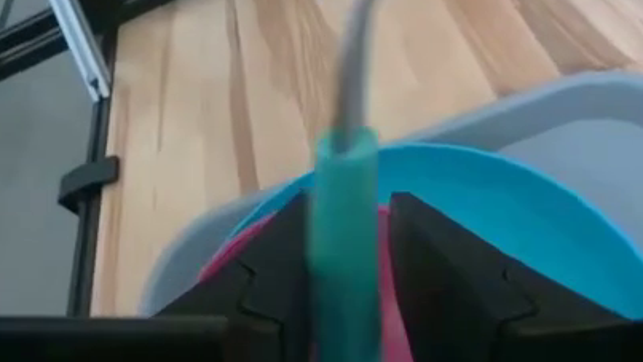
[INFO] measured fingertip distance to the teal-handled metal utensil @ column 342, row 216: 30 millimetres
